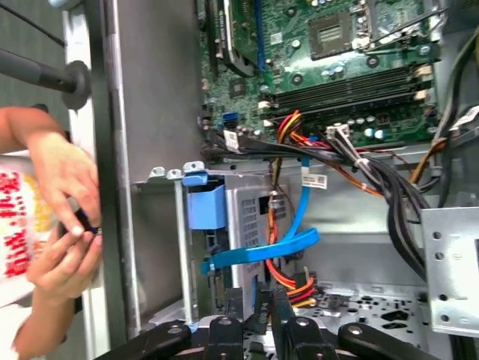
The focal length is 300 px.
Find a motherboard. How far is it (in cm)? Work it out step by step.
Location: (333, 60)
Edge pixels: (202, 73), (432, 73)
Apparent span = 432 - 202 = 230 px
Actual span ≈ 24.7 cm
Distance = focal length * actual span / apparent span = 300 * 24.7 / 230 = 32.2 cm
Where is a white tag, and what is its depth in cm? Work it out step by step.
Location: (230, 135)
Edge pixels: (230, 131), (232, 151)
Apparent span = sqrt((232 - 230)^2 + (151 - 131)^2) = 20 px
Actual span ≈ 1.9 cm
Distance = focal length * actual span / apparent span = 300 * 1.9 / 20 = 28.5 cm
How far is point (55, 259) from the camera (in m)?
0.425
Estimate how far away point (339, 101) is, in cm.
29.4
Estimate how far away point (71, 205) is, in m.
0.445
